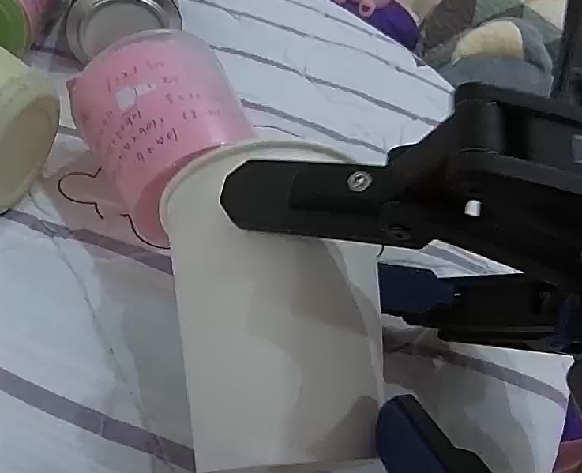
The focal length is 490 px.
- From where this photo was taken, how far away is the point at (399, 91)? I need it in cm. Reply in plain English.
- Roughly 34 cm from the viewpoint.
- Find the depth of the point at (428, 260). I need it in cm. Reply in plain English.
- About 23 cm.
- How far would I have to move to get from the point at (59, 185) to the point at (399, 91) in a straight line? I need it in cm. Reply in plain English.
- Roughly 25 cm.
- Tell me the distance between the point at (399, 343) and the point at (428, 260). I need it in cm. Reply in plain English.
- About 5 cm, straight-line.
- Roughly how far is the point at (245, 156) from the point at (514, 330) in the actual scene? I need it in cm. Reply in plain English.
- I get 11 cm.
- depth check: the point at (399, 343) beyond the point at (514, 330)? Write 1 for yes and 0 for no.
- 1
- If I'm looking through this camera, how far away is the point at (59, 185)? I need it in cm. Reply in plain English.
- The depth is 19 cm.
